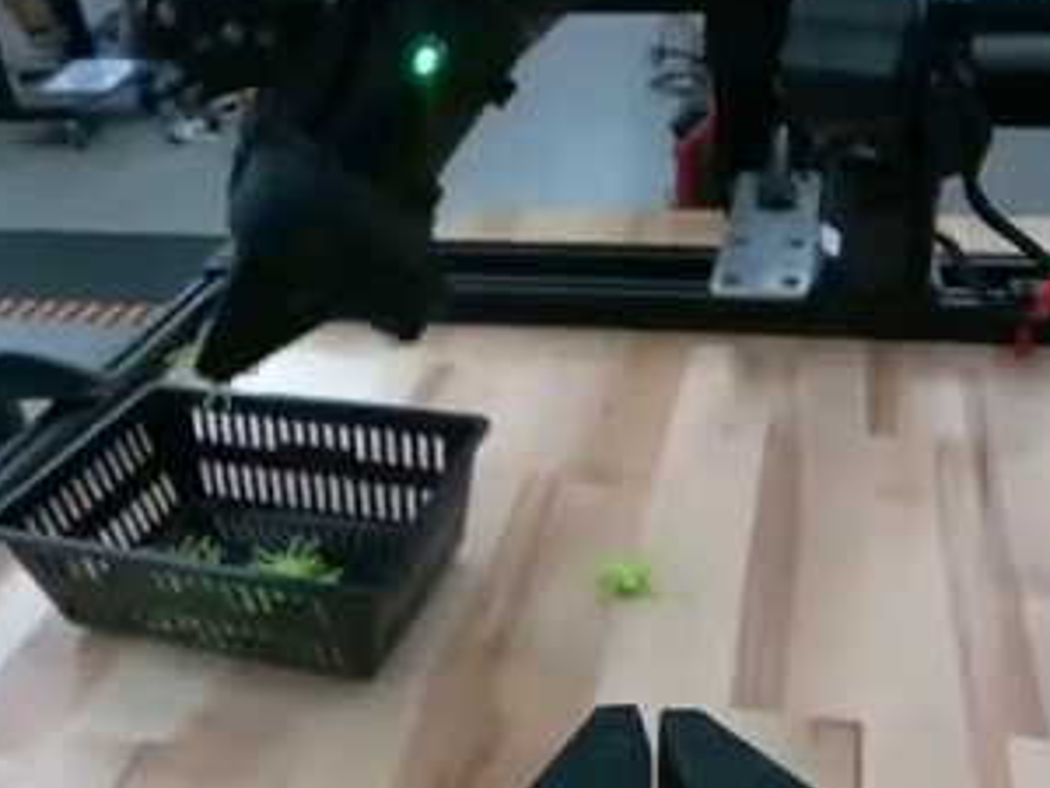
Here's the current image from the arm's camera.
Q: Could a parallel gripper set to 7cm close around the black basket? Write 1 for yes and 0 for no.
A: 0
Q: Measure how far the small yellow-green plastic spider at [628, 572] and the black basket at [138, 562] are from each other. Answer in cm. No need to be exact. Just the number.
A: 18
